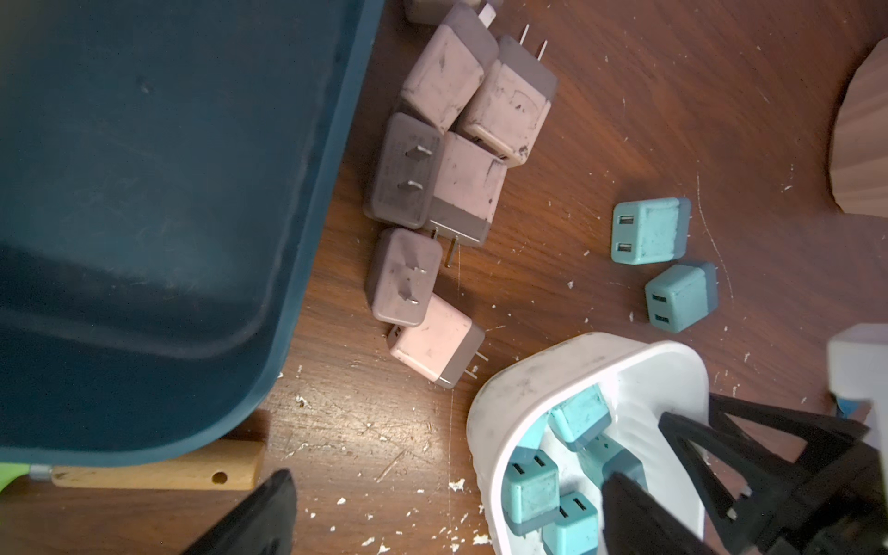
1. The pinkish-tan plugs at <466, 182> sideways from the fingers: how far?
12 mm right
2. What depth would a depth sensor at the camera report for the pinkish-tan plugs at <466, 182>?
approximately 162 mm
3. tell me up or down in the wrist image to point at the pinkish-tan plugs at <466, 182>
up
